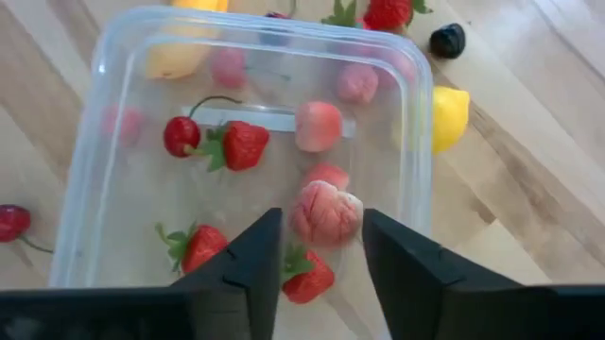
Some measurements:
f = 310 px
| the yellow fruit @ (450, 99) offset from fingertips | right 8.3cm / up 2.9cm / forward 10.3cm |
